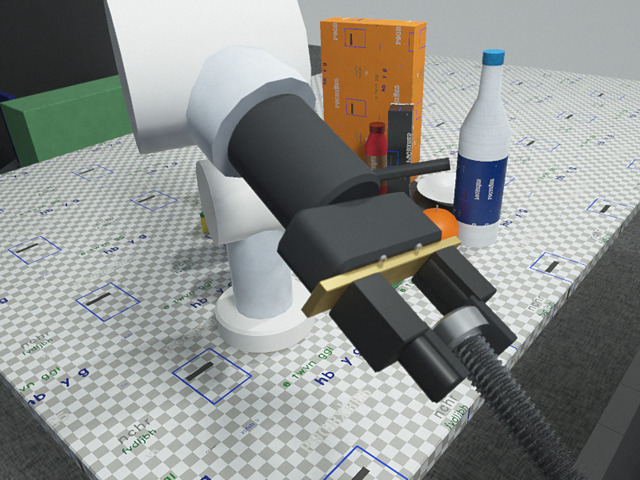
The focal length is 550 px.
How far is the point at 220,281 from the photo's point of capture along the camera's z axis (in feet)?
2.78

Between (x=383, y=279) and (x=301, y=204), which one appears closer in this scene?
(x=383, y=279)

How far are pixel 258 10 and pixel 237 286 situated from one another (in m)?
0.42

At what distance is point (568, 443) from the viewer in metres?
1.57

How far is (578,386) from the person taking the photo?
5.773 ft

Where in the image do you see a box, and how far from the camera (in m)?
(371, 75), 1.052 m

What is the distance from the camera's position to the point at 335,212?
28.3cm

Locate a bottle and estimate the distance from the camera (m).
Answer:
(482, 158), 0.826 m

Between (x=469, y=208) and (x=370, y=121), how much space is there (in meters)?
0.32

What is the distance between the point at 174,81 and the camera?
31.8 centimetres

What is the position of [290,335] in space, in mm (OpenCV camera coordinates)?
(-37, 121, 698)

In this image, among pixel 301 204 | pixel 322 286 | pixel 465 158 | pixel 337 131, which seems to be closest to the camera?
pixel 322 286

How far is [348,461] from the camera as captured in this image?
557 millimetres

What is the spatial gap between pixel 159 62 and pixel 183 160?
3.318ft

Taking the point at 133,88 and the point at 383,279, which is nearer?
the point at 383,279

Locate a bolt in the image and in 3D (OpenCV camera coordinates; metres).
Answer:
(504, 394), at (0.086, 0.072, 0.259)

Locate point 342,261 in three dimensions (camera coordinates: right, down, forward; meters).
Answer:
(0.011, 0.010, 0.258)

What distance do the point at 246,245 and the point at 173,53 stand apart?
356 millimetres

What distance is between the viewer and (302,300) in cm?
73.8

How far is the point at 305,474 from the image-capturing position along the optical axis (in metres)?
0.55
